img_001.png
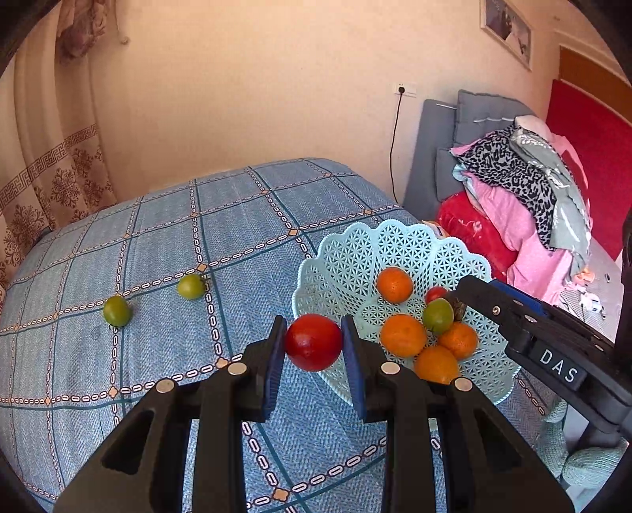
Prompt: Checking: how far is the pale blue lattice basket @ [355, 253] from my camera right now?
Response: ~25.7 centimeters.

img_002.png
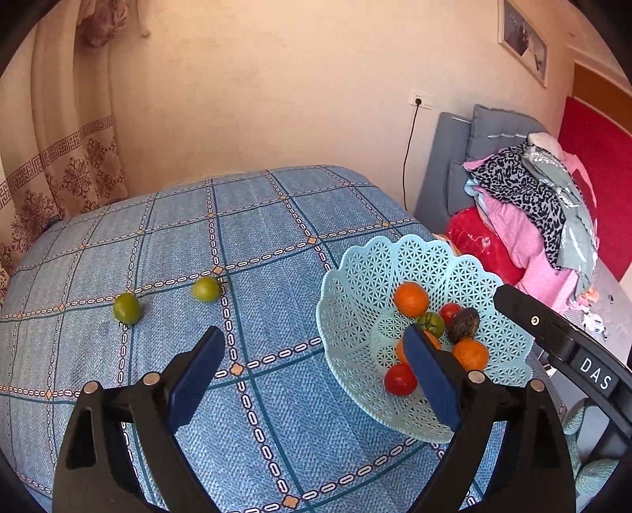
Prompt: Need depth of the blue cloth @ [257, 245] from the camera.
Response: ~32.2 centimeters.

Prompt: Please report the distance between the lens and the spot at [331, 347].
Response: ~16.7 centimeters.

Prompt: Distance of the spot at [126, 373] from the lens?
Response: ~16.8 centimeters.

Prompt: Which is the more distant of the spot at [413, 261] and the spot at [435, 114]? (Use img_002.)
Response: The spot at [435, 114].

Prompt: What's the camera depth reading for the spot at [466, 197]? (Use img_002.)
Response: ~120.9 centimeters.

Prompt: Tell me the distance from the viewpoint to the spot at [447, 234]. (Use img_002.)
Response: ~131.8 centimeters.

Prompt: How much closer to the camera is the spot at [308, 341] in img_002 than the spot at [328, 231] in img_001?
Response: 10.5 centimeters.

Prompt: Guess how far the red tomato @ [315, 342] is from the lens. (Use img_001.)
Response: ~10.9 centimeters.

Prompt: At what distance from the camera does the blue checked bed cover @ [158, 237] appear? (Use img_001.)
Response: ~31.8 centimeters.

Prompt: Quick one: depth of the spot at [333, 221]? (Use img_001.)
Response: ~34.8 centimeters.

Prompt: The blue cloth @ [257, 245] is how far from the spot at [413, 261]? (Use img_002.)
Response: ~20.2 centimeters.

